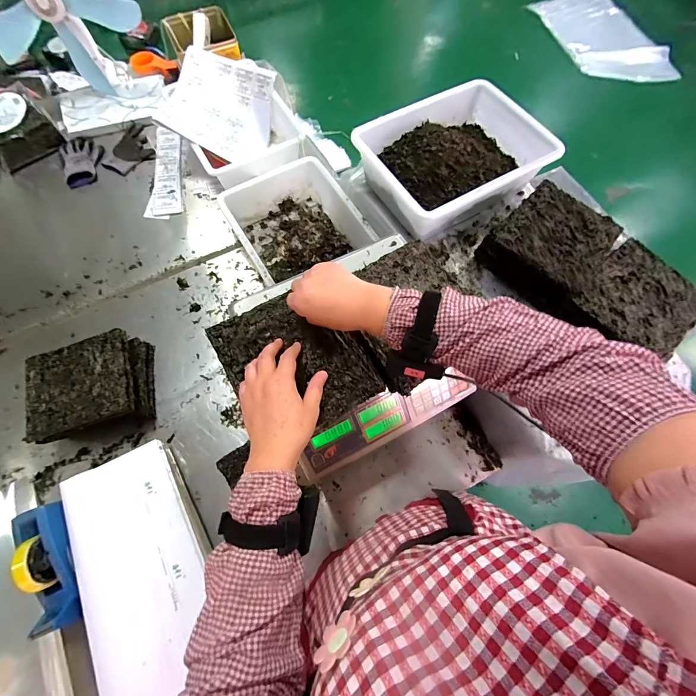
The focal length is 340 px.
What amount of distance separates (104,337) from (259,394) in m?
0.514

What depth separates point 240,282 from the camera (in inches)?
33.58

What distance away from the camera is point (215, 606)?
12.02 inches

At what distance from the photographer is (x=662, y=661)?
0.543 feet

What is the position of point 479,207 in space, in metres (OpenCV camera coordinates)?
(0.288, -0.308, 0.741)

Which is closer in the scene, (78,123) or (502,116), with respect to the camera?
(502,116)

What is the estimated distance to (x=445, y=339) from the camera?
35.6 cm

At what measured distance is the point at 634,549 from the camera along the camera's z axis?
0.730 ft

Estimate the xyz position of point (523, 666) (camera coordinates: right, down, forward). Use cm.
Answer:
(10.3, 18.8, 19.9)

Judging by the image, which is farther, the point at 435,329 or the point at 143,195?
the point at 143,195

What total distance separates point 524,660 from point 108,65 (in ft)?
5.314

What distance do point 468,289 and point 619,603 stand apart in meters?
0.569

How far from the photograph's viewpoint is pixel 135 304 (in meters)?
0.832

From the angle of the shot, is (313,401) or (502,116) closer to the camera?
(313,401)

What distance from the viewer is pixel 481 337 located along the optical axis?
1.115 feet

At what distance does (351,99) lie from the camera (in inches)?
84.35

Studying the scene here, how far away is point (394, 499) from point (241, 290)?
1.976ft

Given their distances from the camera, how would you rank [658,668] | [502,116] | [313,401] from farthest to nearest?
[502,116]
[313,401]
[658,668]

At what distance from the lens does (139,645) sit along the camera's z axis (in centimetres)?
55.3

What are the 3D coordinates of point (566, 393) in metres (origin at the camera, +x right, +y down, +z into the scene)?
(0.184, 0.038, 0.285)

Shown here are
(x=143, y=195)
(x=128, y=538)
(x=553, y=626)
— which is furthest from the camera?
(x=143, y=195)

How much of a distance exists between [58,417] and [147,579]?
0.349 metres

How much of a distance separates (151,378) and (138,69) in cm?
100.6
